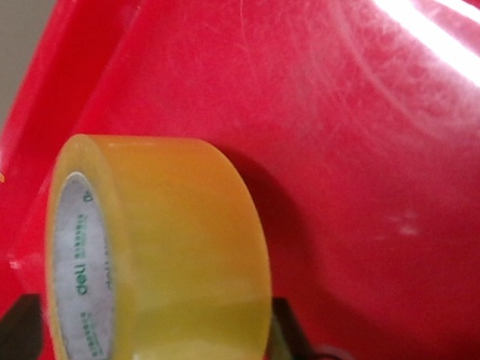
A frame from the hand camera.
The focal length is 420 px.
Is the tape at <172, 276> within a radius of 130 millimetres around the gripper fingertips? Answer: yes
